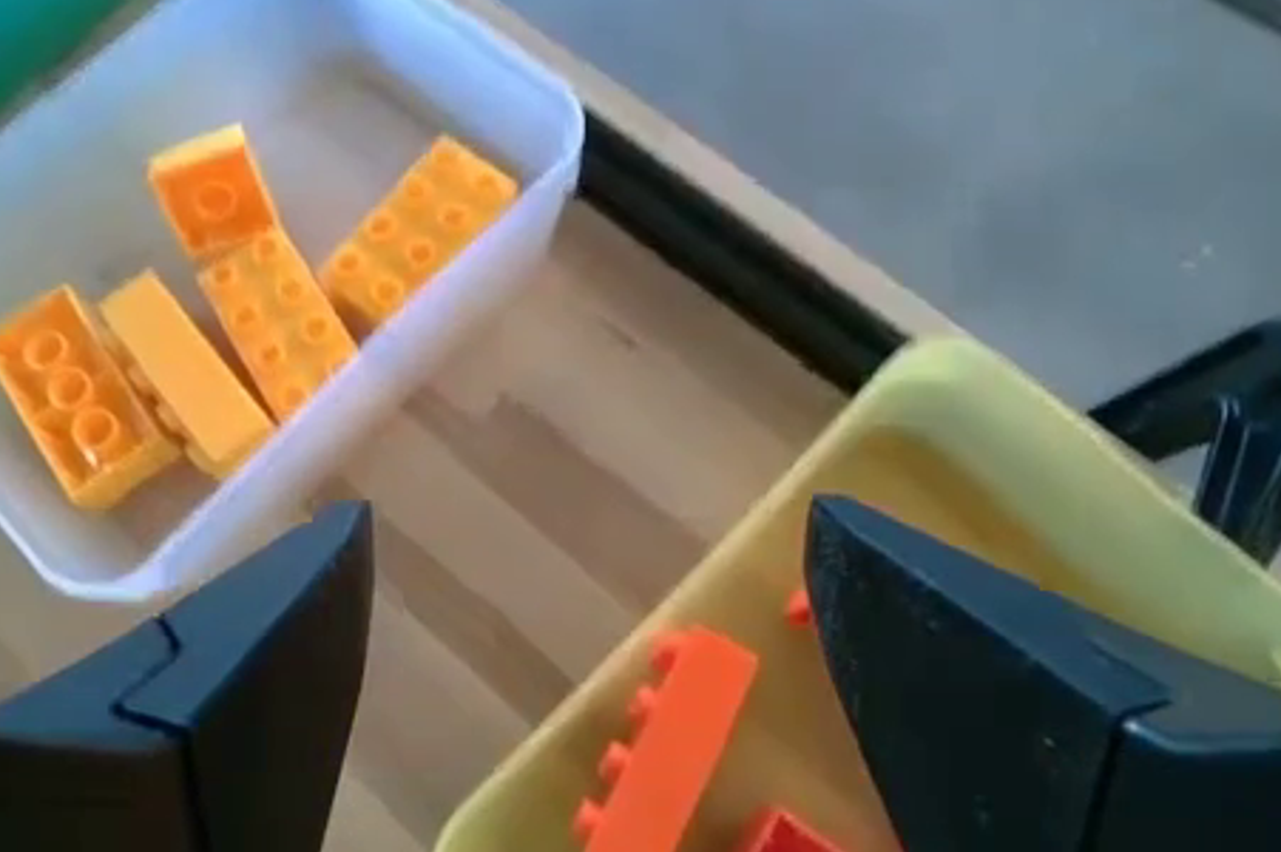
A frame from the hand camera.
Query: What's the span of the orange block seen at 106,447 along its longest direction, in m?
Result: That's around 0.067 metres.
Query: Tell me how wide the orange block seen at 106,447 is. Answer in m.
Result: I'd put it at 0.032 metres.
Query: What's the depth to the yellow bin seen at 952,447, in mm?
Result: 270 millimetres from the camera.
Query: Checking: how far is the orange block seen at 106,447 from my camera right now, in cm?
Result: Depth: 27.4 centimetres.
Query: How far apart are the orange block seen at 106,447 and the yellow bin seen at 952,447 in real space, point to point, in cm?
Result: ~25.0 centimetres
